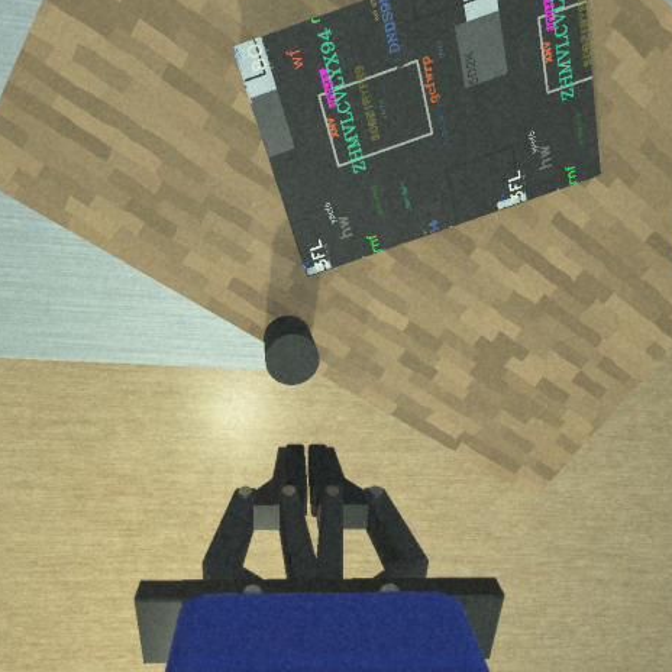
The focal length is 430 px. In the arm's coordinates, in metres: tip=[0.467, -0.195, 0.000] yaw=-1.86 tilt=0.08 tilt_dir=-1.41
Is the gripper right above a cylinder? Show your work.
Cylinder: pixel (290, 351)
Spot straight below the gripper: (287, 364)
Gap right in the picture ≈ 0.002 m
Gap up in the picture ≈ 0.009 m
Picture right, in the arm's axes = (cos(yaw), sin(yaw)) = (cos(-1.86), sin(-1.86)) = (-0.285, -0.958)
Picture up, in the arm's axes = (-sin(yaw), cos(yaw)) = (0.958, -0.285)
Move = gap right × picture right + gap up × picture up = 0.002 × (-0.285, -0.958) + 0.009 × (0.958, -0.285) = (0.008, -0.004) m
New position = tip + move = (0.467, -0.195) + (0.008, -0.004) = (0.475, -0.199) m
Length of the move = √(0.008² + (-0.004)²) = 0.009 m
Lined up (within 0.02 m)? 0.009 < 0.02, so yes
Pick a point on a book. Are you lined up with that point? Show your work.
Book: pixel (423, 109)
Spot straight below the gripper: (287, 364)
Gap right in the picture ≈ 0.083 m
Gap up in the picture ≈ 0.153 m
Picture right, in the arm's axes = (cos(yaw), sin(yaw)) = (cos(-1.86), sin(-1.86)) = (-0.285, -0.958)
Picture up, in the arm's axes = (-sin(yaw), cos(yaw)) = (0.958, -0.285)
Move = gap right × picture right + gap up × picture up = 0.083 × (-0.285, -0.958) + 0.153 × (0.958, -0.285) = (0.123, -0.123) m
New position = tip + move = (0.467, -0.195) + (0.123, -0.123) = (0.590, -0.318) m
Length of the move = √(0.123² + (-0.123)²) = 0.174 m
Lined up (within 0.02 m)? 0.174 ≥ 0.02, so no
